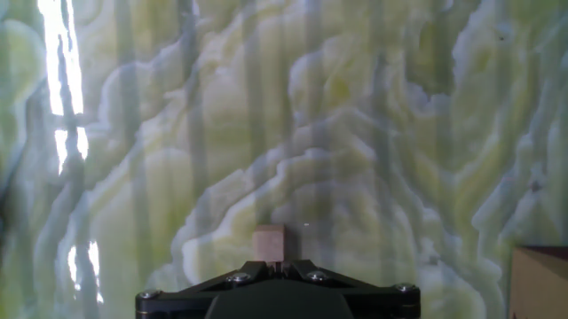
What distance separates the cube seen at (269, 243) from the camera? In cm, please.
24.7 centimeters
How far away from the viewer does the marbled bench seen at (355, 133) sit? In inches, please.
10.2 inches
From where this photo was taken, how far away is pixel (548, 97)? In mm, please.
256 millimeters
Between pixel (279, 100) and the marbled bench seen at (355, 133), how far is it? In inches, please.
2.1 inches
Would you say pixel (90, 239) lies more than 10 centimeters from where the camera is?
yes
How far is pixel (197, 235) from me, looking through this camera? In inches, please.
10.4 inches
